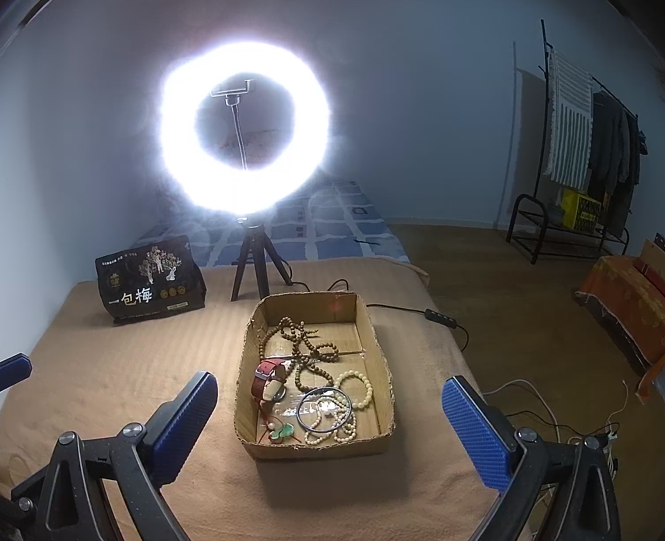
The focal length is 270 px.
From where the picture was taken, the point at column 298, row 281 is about 602 mm away.
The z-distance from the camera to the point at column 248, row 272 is 637 mm.
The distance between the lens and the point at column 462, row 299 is 1118 mm.
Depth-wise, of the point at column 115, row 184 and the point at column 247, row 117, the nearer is the point at column 115, row 184.
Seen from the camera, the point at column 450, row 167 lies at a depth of 1667 mm.
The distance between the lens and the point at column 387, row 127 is 1535 mm.
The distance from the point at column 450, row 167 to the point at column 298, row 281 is 1581 mm.
